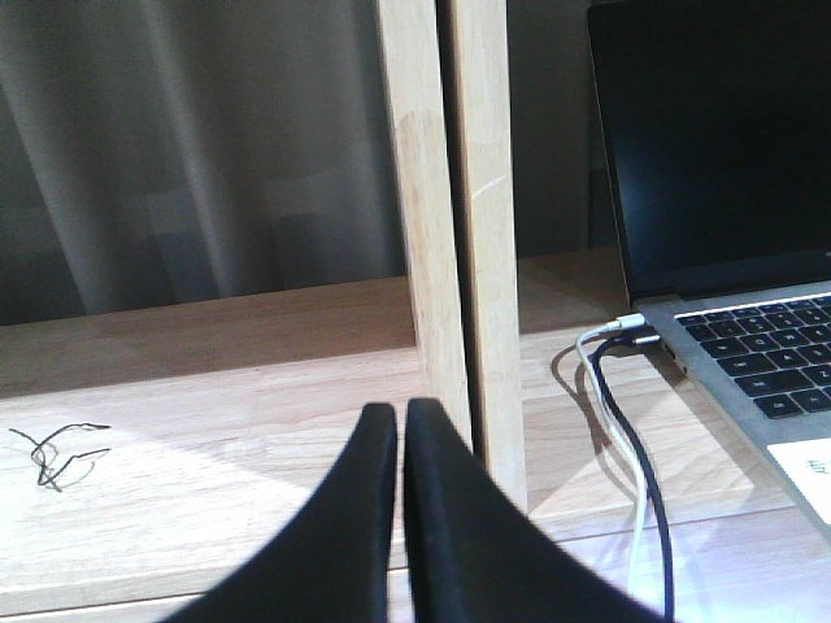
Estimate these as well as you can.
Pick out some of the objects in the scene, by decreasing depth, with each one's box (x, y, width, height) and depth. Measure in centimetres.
dark gray curtain: [506, 0, 108, 257], 63.5 cm
dark gray curtain: [0, 0, 404, 323], 60.8 cm
gray laptop: [588, 0, 243, 539], 46.2 cm
black cable: [9, 423, 101, 69], 38.5 cm
wooden post: [445, 0, 82, 509], 22.2 cm
wooden post: [377, 0, 94, 444], 21.8 cm

